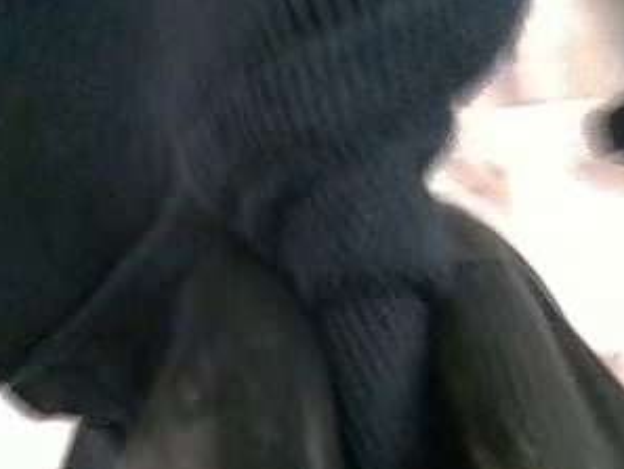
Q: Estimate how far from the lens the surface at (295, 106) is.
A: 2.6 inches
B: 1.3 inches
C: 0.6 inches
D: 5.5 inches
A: A
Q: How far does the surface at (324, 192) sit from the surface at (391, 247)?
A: 0.3 inches.
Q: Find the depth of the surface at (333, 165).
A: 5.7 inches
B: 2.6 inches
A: B
